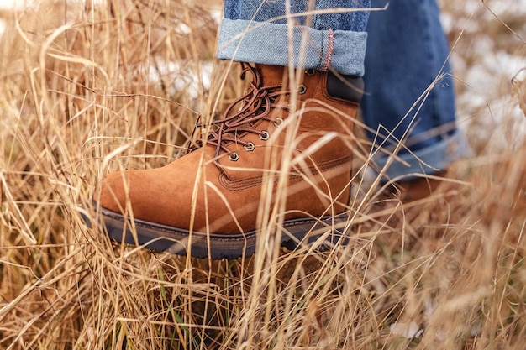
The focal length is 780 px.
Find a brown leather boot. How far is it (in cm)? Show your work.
Pixel: (245, 172)
Edge pixels: (112, 237), (356, 112)
Size in pixels = sqrt((356 - 112)**2 + (237 - 112)**2) = 274 px
Physical size ~ 31.2 cm
Depth = focal length * physical size / size in pixels = 780 * 31.2 / 274 = 88.8 cm
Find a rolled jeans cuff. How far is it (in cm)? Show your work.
Pixel: (279, 42)
Edge pixels: (220, 39), (365, 54)
Size in pixels = sqrt((365 - 220)**2 + (54 - 39)**2) = 146 px
Physical size ~ 16.5 cm
Depth = focal length * physical size / size in pixels = 780 * 16.5 / 146 = 88.2 cm
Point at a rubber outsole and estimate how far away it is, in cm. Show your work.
Pixel: (214, 240)
Edge pixels: (86, 222), (345, 237)
Size in pixels = sqrt((345 - 86)**2 + (237 - 222)**2) = 259 px
Physical size ~ 28.2 cm
Depth = focal length * physical size / size in pixels = 780 * 28.2 / 259 = 84.9 cm
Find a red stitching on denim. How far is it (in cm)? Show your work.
Pixel: (328, 49)
Edge pixels: (326, 70), (331, 30)
Size in pixels = sqrt((331 - 326)**2 + (70 - 30)**2) = 40 px
Physical size ~ 4.5 cm
Depth = focal length * physical size / size in pixels = 780 * 4.5 / 40 = 87.8 cm
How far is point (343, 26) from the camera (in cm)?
90.7
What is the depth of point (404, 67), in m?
1.189
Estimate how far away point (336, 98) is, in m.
0.928
